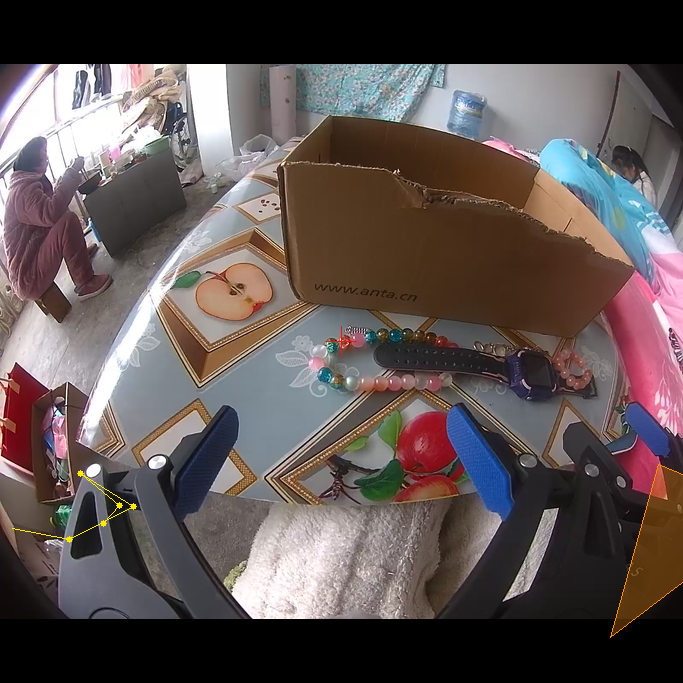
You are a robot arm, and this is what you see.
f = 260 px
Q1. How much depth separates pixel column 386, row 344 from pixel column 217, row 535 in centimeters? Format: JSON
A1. {"value_cm": 24.8}

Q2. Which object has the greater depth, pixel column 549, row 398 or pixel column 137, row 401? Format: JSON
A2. {"value": "pixel column 549, row 398"}

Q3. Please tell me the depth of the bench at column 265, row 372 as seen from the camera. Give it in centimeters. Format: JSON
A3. {"value_cm": 17.3}

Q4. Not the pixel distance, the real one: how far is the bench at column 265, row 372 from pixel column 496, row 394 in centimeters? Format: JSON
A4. {"value_cm": 17.1}

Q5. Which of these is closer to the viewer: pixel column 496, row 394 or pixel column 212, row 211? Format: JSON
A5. {"value": "pixel column 496, row 394"}

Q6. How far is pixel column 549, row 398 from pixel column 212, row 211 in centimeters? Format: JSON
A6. {"value_cm": 43.1}

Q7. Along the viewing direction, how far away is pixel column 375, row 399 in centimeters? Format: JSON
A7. {"value_cm": 16.7}

